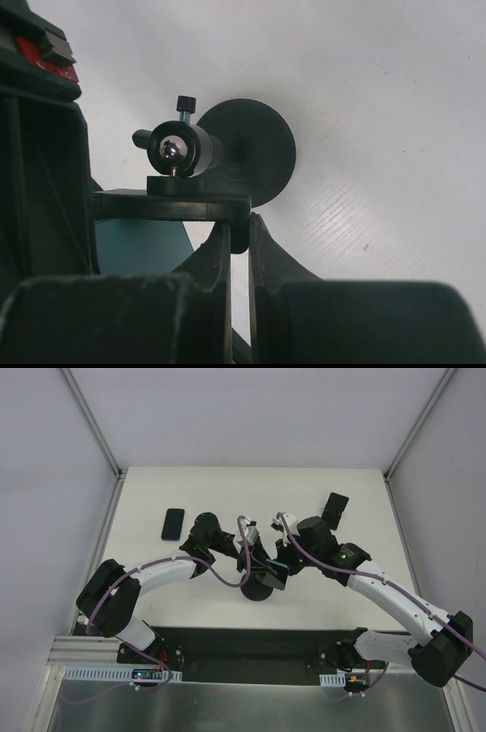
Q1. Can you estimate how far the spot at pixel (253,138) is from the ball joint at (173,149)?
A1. approximately 7 inches

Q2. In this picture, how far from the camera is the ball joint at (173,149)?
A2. approximately 6 inches

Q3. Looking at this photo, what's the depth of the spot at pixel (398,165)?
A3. approximately 11 inches

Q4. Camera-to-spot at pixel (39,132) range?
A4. approximately 3 inches

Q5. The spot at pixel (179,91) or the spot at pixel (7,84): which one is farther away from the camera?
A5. the spot at pixel (179,91)

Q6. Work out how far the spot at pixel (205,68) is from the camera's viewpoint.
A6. approximately 12 inches

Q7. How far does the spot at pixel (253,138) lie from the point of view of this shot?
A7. approximately 12 inches

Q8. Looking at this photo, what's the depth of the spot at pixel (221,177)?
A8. approximately 12 inches

